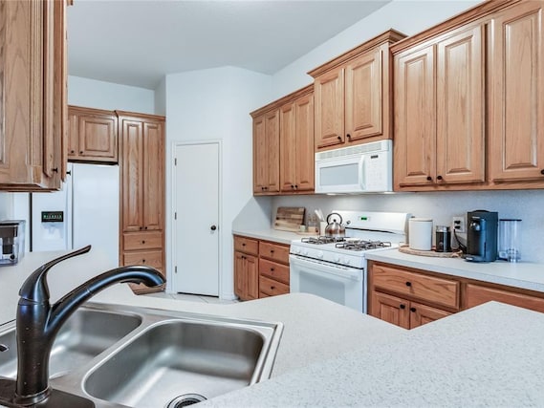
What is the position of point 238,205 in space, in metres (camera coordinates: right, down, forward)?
(-0.43, 0.02, 4.12)

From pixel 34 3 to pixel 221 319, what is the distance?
1085 millimetres

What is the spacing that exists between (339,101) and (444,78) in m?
0.87

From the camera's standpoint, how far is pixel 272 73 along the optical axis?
14.1 feet

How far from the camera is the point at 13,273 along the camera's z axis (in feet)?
5.33

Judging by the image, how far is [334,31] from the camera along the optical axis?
3.29m

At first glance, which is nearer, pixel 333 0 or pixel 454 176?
pixel 454 176

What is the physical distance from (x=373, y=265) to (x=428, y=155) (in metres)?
0.84

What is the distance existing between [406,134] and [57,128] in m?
2.14

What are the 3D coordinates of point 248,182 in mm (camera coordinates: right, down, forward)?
(-317, -290, 4207)

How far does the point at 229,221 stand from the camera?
406cm

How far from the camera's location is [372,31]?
9.82 ft

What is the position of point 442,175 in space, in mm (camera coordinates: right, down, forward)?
(1115, -188, 2140)

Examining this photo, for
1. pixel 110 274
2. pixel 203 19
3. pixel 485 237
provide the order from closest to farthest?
pixel 110 274, pixel 485 237, pixel 203 19

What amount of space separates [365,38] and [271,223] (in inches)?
95.9

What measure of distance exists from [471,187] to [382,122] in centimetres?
79

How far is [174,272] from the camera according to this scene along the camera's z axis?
13.8ft

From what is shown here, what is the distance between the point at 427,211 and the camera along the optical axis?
2542 mm

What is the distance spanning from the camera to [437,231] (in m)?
2.26

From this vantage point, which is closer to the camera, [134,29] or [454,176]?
[454,176]

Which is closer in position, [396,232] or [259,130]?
[396,232]

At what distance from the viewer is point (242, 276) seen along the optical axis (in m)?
3.83

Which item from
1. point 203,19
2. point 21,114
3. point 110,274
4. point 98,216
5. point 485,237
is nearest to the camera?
point 110,274
